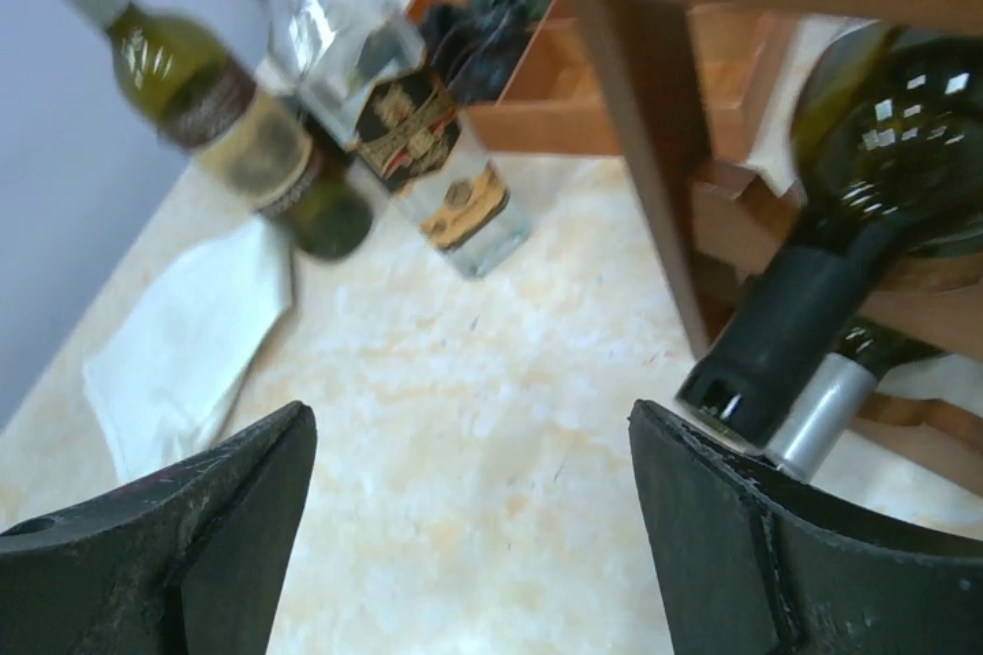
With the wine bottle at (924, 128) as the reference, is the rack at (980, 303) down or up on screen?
down

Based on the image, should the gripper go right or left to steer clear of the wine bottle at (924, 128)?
left

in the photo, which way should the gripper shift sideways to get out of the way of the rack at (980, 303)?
left

